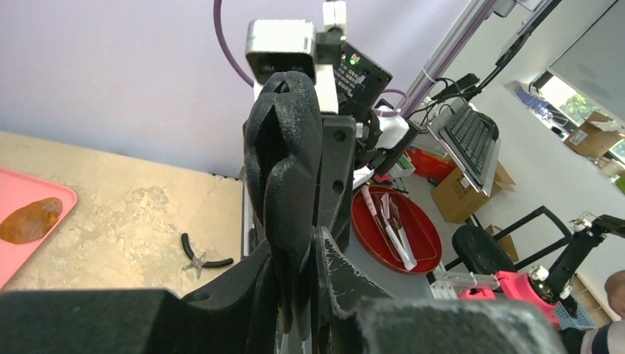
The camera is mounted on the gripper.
the spot at pixel (534, 232) or the spot at pixel (249, 214) in front ... The spot at pixel (249, 214)
the spot at pixel (582, 287) or the spot at pixel (46, 165) in front ... The spot at pixel (46, 165)
the spot at pixel (184, 136) or the spot at pixel (61, 256) in front ... The spot at pixel (61, 256)
